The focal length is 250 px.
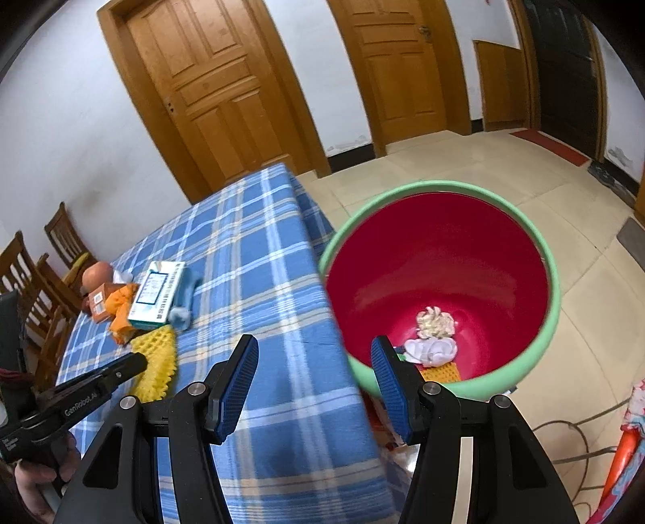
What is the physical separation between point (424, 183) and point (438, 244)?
0.298 feet

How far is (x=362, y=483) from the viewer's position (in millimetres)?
96

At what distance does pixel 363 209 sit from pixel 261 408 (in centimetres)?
23.1

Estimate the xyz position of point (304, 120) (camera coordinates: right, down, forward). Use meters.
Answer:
(-0.077, -0.964, 1.332)

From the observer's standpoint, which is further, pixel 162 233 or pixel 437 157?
pixel 437 157

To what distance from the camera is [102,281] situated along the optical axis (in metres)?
0.33

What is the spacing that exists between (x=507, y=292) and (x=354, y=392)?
245mm

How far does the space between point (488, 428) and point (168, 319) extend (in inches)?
10.00

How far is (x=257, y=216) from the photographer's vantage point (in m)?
0.31

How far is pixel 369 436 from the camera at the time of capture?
0.12 m

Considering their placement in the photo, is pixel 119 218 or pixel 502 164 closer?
pixel 502 164

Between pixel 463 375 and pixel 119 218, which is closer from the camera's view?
pixel 463 375

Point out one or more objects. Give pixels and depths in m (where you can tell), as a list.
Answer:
- doors (226, 101): 1.290 m
- basin (540, 258)

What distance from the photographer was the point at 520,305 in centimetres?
21.2

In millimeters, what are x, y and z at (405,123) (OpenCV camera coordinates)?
(710, -1228, 1644)

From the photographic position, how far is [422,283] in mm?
366

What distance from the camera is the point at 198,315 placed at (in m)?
0.22

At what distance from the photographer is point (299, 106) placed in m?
1.26
